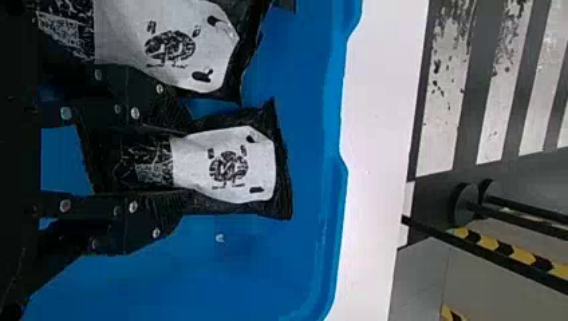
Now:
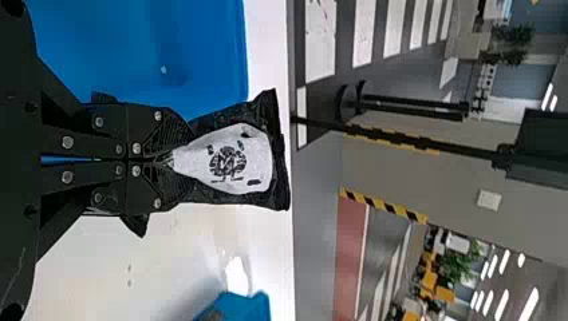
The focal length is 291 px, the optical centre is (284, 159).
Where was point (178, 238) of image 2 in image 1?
out of view
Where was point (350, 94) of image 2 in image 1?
[469, 194]
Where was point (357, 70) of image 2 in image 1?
[481, 167]
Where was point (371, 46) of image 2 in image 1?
[503, 141]
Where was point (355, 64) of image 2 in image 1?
[480, 161]
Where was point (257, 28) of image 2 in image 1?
[369, 174]
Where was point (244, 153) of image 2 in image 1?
moved
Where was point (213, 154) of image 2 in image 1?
moved
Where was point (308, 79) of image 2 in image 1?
[419, 174]
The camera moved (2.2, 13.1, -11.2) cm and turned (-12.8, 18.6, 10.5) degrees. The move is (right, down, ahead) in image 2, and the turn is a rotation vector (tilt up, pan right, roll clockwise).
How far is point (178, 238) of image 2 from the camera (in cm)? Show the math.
In image 1: out of view, so can't triangulate
Depth ≈ 39.9 cm
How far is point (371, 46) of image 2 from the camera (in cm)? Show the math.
In image 1: (503, 141)
Lens distortion: small
With the camera's turn undone = (503, 141) rotated by (12.8, -18.6, -10.5) degrees = (376, 54)
Parallax in y = 54 - 46 = 8 px, too small to triangulate
Depth ≈ 266.6 cm
